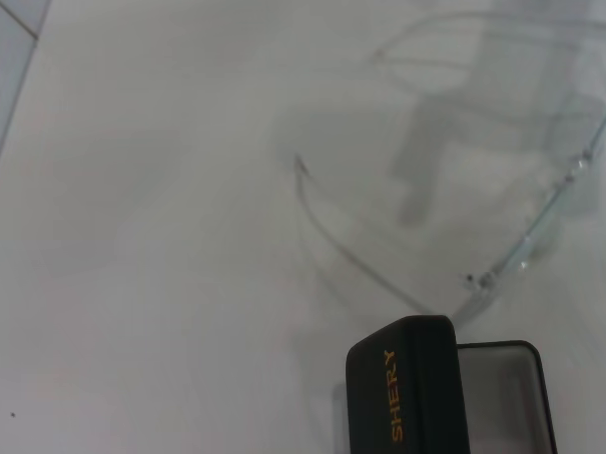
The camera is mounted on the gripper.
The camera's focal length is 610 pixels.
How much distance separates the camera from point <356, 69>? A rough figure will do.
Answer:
Around 14in
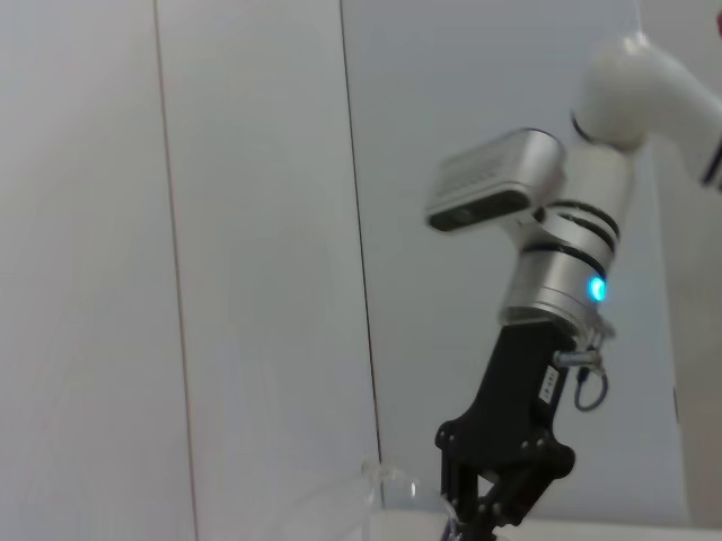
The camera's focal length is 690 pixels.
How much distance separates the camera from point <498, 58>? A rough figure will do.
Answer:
Around 37in
